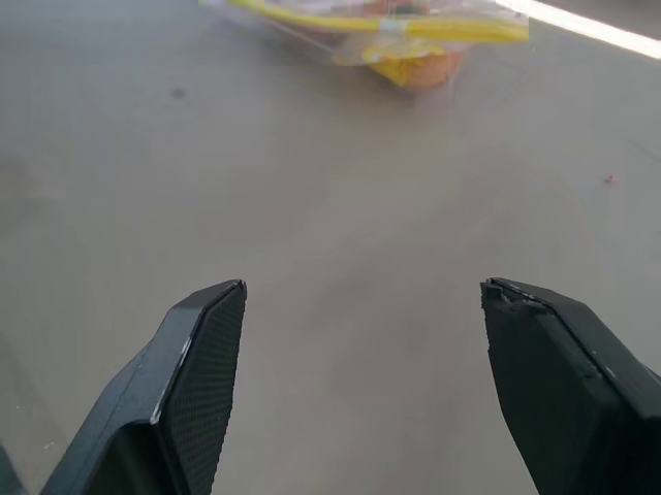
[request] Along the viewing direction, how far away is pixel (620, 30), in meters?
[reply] Roughly 0.339 meters.
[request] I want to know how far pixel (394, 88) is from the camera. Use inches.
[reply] Roughly 11.5 inches.
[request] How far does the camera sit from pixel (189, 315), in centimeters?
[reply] Roughly 7.5 centimeters.
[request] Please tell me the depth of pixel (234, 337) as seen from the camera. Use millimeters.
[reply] Roughly 92 millimeters.
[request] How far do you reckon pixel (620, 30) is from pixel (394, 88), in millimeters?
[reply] Roughly 218 millimeters.
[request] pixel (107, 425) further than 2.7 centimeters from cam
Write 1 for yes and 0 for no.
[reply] 1
